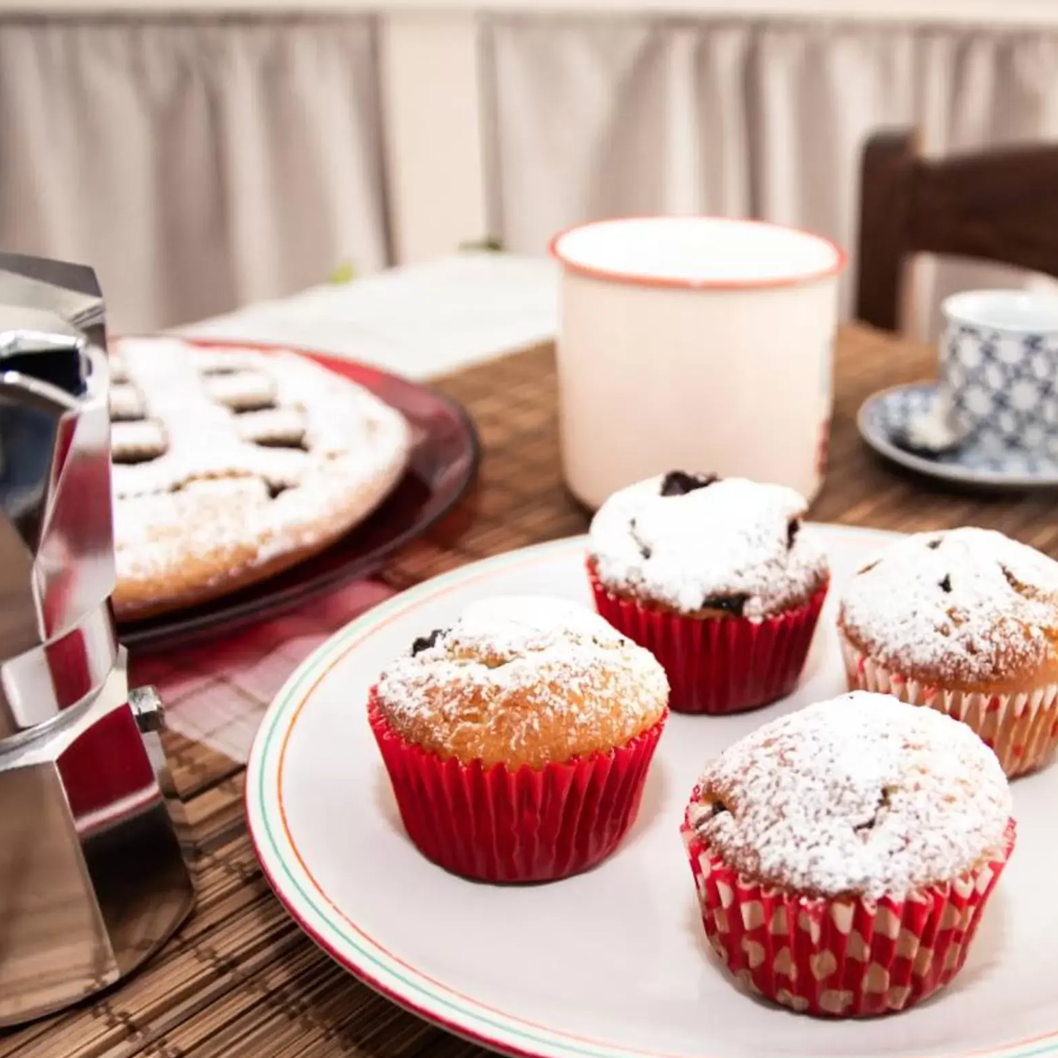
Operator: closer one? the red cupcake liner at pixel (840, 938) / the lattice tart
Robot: Comparing how far the red cupcake liner at pixel (840, 938) and the lattice tart are from the camera, the nearer is the red cupcake liner.
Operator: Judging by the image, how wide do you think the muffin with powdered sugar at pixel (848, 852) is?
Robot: The estimated width of the muffin with powdered sugar at pixel (848, 852) is 71 millimetres.
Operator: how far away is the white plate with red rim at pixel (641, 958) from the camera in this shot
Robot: Seen from the camera, the white plate with red rim at pixel (641, 958) lies at a depth of 392 millimetres.
